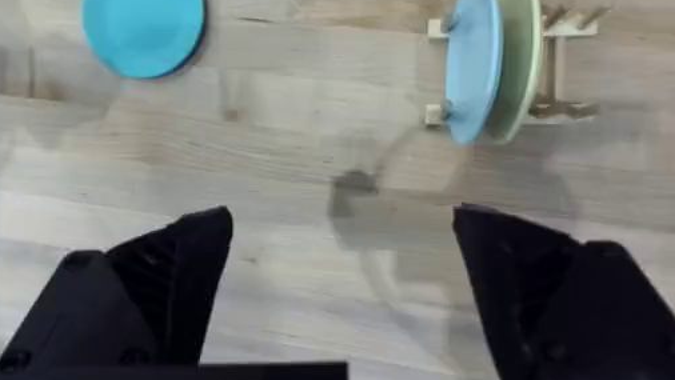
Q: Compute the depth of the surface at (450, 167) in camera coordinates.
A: 16.0 inches
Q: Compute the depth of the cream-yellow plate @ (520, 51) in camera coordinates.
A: 11.5 inches
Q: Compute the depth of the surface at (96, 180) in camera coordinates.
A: 18.0 inches
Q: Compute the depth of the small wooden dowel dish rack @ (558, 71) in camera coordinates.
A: 15.0 inches
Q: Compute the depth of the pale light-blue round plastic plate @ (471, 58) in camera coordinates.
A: 12.8 inches
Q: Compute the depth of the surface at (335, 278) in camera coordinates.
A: 16.9 inches
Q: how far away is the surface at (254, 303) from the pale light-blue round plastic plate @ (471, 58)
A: 10.9 inches
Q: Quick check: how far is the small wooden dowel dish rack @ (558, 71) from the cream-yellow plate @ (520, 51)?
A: 4.3 inches
